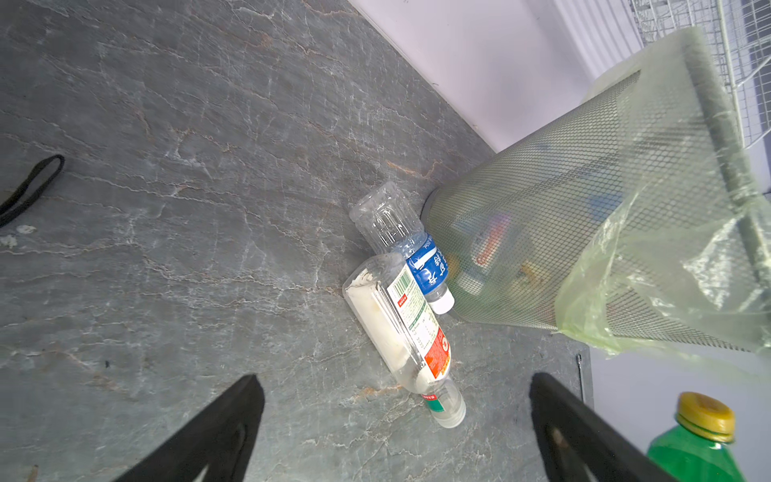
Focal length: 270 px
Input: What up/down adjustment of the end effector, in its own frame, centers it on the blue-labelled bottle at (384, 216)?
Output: 0.022 m down
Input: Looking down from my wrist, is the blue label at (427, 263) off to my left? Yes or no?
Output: no
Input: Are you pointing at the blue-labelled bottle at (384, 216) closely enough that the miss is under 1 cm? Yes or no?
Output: no
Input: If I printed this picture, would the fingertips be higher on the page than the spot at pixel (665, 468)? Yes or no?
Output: yes
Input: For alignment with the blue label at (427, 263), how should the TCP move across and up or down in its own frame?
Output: 0.043 m right, then 0.072 m down
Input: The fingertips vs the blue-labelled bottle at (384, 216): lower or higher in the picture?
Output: lower
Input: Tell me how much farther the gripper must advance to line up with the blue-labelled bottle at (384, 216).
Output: 0.200 m
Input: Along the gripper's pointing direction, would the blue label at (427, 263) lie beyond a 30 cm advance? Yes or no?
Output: no
